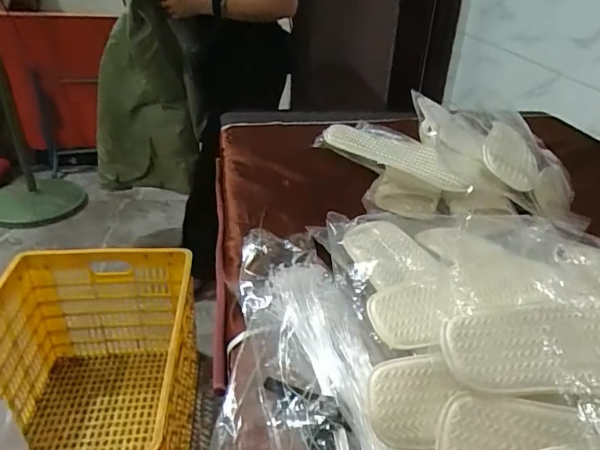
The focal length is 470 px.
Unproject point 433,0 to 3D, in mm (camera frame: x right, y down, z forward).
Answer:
(712, -1192, 2461)

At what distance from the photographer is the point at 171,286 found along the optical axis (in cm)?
146.4

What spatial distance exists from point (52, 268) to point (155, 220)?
1.040 meters

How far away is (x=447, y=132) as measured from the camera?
769 mm

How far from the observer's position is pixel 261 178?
945 mm

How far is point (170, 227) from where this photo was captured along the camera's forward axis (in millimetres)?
2368

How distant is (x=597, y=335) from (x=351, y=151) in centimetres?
48.2

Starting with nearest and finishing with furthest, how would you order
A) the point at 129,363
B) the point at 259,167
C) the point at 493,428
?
the point at 493,428 < the point at 259,167 < the point at 129,363

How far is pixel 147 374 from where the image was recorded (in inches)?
59.10

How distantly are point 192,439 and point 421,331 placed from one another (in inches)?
43.22

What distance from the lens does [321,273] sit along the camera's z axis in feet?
1.982

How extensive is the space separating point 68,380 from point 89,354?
127mm

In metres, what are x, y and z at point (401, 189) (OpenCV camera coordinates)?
(0.183, -0.064, 0.833)

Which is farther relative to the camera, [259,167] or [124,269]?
[124,269]

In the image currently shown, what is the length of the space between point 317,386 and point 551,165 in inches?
27.78

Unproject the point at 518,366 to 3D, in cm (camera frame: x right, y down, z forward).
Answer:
(19.0, 12.3, 39.5)

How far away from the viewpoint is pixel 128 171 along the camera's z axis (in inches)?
70.64

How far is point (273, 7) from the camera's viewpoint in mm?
1273

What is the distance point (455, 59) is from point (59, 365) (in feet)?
7.173

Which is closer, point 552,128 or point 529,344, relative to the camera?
point 529,344

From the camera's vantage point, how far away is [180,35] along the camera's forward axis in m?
1.357

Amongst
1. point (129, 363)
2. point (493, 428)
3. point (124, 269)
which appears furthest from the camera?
point (129, 363)

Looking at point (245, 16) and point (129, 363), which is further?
point (129, 363)
